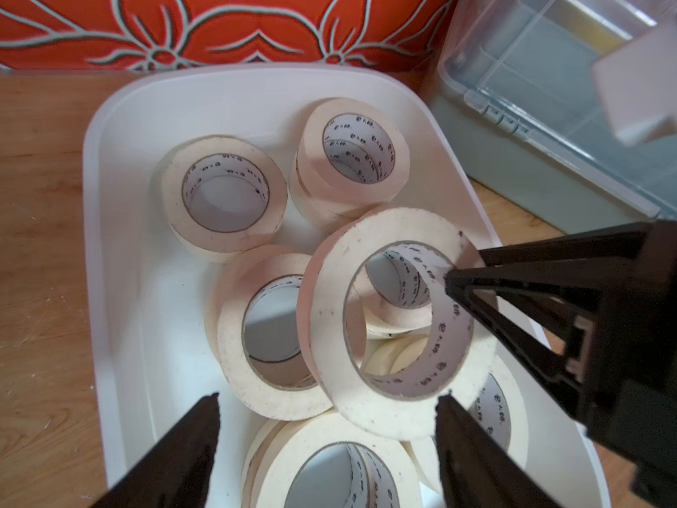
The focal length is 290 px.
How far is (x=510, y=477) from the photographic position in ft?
0.217

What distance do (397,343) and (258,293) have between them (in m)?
0.140

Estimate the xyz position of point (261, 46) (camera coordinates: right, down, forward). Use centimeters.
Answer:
(-10.3, -26.1, 37.3)

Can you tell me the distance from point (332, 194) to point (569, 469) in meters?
0.311

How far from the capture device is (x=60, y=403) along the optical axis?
8.40 inches

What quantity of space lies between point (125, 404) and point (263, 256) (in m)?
0.137

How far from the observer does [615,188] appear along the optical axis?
0.336 metres

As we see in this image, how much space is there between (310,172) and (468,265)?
165 mm

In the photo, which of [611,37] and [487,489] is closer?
[487,489]

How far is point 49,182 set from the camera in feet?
0.839

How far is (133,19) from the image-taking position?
29.5 cm

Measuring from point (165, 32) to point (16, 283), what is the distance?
0.288 meters

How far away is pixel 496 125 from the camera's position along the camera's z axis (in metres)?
0.329

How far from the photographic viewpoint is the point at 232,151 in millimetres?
283

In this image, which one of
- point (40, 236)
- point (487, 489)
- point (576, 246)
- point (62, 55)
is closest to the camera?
point (487, 489)

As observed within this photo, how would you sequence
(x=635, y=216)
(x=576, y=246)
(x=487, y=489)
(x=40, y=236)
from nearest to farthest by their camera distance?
(x=487, y=489)
(x=576, y=246)
(x=40, y=236)
(x=635, y=216)

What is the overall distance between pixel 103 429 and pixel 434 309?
20.8cm

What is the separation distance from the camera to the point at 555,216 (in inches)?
16.06

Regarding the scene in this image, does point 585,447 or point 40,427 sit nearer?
point 40,427

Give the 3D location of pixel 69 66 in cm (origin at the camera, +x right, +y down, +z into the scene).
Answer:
(-30.7, -20.0, 30.5)

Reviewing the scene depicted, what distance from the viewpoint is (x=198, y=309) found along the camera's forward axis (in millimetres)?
263

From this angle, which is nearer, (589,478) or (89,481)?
(89,481)

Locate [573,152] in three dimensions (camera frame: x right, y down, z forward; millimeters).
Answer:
(258, -105, 330)
